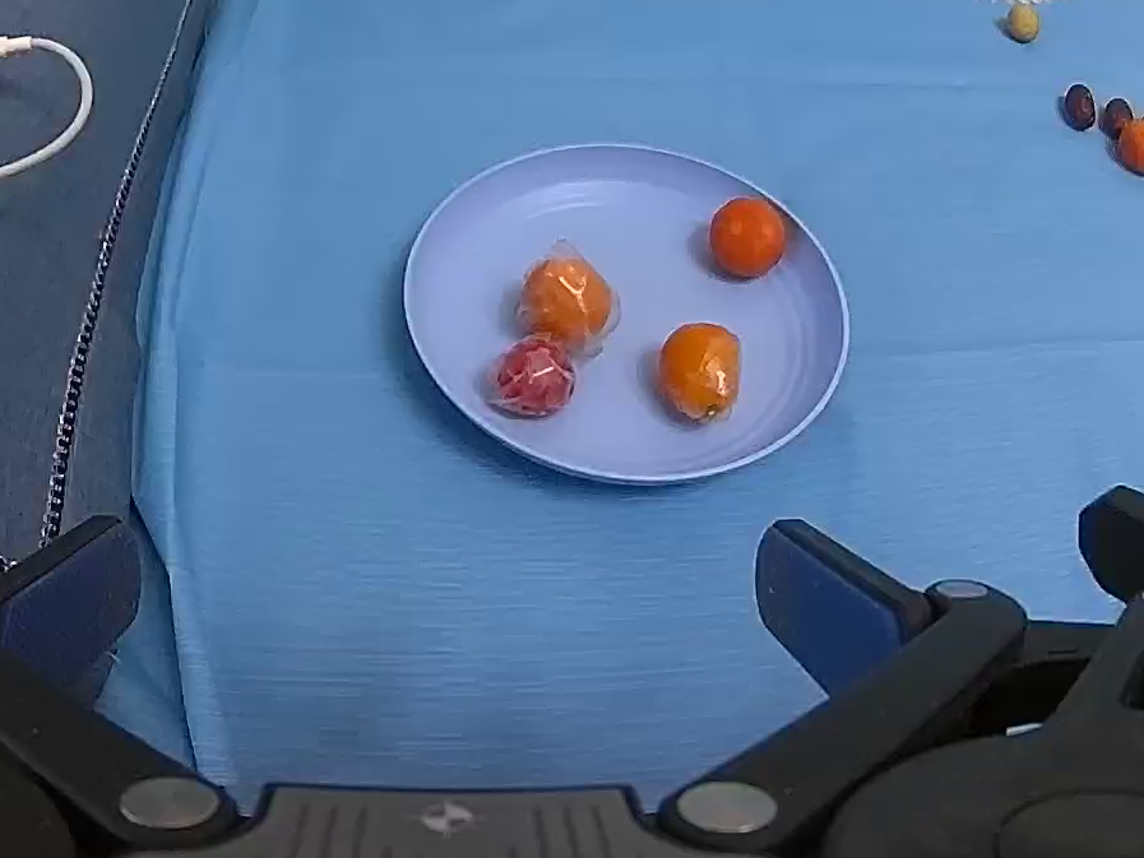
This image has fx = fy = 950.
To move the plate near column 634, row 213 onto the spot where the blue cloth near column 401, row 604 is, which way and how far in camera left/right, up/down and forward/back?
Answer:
Left: 112 mm, down: 160 mm, back: 132 mm.
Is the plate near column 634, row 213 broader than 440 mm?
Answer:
No.
